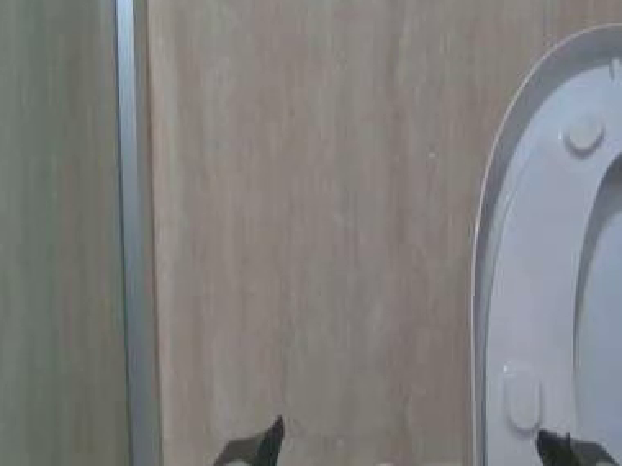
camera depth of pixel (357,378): 79.0 centimeters
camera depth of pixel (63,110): 75.0 centimeters
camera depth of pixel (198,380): 81.4 centimeters
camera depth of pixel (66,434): 70.8 centimeters
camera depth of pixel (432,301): 78.0 centimeters
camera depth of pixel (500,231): 46.8 centimeters
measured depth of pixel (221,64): 81.8 centimeters
